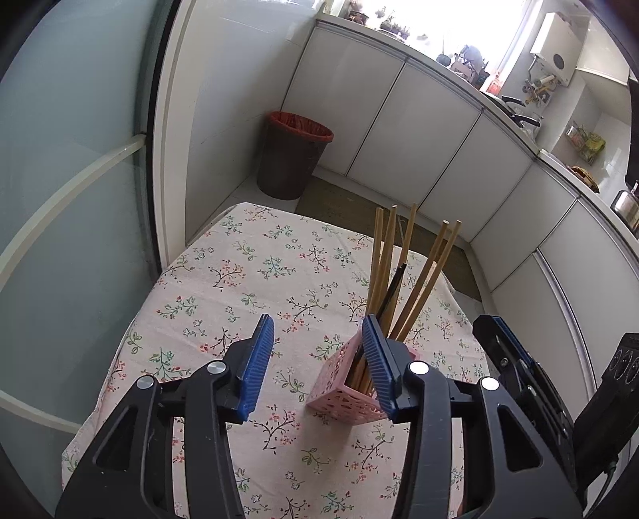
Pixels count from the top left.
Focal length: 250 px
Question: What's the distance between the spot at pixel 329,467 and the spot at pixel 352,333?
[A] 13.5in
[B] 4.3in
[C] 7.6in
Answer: C

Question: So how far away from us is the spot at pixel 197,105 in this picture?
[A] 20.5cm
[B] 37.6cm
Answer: B

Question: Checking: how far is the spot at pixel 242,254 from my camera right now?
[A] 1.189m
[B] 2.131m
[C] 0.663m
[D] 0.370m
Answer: D

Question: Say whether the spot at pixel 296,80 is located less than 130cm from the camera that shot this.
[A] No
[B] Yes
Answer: B

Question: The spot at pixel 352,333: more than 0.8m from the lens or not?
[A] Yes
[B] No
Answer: B

